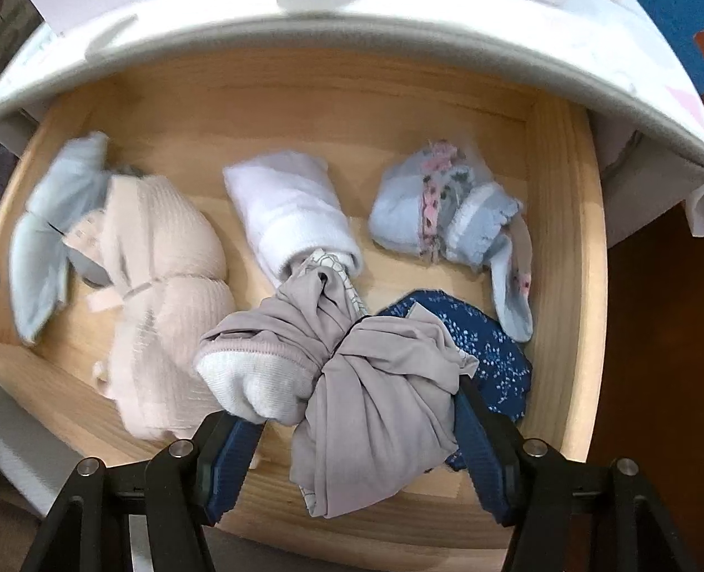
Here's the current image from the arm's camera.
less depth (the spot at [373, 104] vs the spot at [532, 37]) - the spot at [532, 37]
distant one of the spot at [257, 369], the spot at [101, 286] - the spot at [101, 286]
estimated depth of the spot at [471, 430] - 9 cm
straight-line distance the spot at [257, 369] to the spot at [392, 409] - 4 cm
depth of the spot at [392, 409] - 9 cm
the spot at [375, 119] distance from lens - 23 cm
